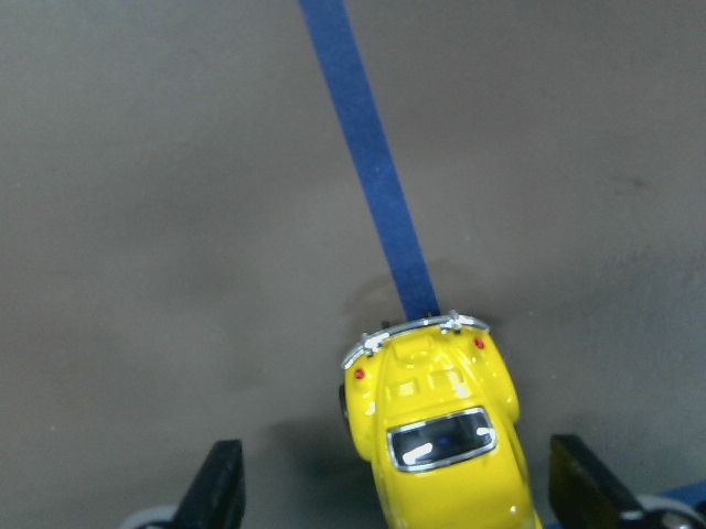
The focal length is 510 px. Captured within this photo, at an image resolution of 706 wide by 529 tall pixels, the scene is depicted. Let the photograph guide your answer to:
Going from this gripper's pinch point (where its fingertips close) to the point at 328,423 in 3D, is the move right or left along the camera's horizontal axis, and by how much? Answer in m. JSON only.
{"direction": "left", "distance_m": 0.020}

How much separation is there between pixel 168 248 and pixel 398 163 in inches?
2.67

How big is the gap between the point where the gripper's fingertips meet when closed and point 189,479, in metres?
0.068

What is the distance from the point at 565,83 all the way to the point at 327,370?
0.339ft

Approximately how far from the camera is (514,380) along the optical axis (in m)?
0.159

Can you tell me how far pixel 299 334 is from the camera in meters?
0.152

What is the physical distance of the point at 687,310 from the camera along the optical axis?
0.152 m

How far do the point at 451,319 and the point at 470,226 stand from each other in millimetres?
26

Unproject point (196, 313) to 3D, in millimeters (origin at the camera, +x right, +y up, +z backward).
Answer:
(-46, -14, -150)

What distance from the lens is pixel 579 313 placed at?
15.1cm

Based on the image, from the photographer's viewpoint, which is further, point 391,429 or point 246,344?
point 246,344

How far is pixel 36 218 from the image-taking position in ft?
0.458

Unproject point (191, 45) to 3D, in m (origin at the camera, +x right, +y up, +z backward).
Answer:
(-0.040, 0.054, -0.126)

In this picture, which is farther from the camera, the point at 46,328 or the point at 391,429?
the point at 46,328

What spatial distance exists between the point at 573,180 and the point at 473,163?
0.028 meters

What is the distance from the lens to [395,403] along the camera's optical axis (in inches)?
5.09

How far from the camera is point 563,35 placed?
0.416 ft

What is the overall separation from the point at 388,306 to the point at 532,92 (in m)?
0.069

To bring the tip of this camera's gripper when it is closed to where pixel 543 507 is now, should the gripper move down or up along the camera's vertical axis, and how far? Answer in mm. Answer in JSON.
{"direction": "down", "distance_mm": 26}

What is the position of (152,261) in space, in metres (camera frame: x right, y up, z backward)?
(-0.057, 0.001, -0.144)

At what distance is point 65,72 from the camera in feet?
0.418

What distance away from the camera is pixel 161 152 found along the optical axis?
13.4 cm

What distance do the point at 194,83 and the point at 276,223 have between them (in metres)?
0.041

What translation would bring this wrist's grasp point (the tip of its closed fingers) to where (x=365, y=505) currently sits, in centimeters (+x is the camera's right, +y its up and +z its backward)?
(-0.8, -2.4, -1.4)
